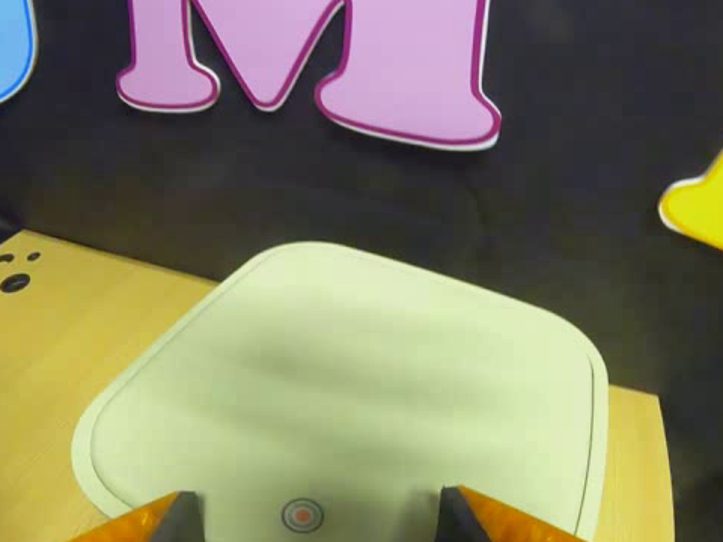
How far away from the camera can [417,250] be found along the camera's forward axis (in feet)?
1.546

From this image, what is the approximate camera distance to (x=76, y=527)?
0.321 meters

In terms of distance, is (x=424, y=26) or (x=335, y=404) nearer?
(x=335, y=404)

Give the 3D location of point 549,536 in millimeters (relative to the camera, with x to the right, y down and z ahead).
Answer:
(54, 81, 109)

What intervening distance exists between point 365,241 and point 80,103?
0.351m

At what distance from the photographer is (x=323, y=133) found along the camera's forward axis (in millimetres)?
395

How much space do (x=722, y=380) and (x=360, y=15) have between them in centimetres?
57.2

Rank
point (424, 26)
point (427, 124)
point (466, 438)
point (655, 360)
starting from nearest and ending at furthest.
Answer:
1. point (466, 438)
2. point (424, 26)
3. point (427, 124)
4. point (655, 360)

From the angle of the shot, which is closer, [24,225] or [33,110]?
[33,110]

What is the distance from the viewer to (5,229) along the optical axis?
747mm

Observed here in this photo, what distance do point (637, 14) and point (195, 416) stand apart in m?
0.380

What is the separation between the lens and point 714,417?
495 mm

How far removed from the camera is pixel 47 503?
0.336 m

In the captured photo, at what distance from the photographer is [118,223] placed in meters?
0.612

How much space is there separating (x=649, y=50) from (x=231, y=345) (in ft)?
1.134

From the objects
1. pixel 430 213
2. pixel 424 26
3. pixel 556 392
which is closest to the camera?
pixel 556 392

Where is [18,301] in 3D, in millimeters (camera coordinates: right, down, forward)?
(-508, 42, 596)

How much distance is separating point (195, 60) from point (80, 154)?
0.235m

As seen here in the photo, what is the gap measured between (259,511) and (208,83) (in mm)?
381

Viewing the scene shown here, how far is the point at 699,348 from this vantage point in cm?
43.8

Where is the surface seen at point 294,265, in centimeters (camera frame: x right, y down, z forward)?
(-3.5, -0.3, 25.7)

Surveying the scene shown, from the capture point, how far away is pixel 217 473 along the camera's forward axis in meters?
0.153

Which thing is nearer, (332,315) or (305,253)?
(332,315)
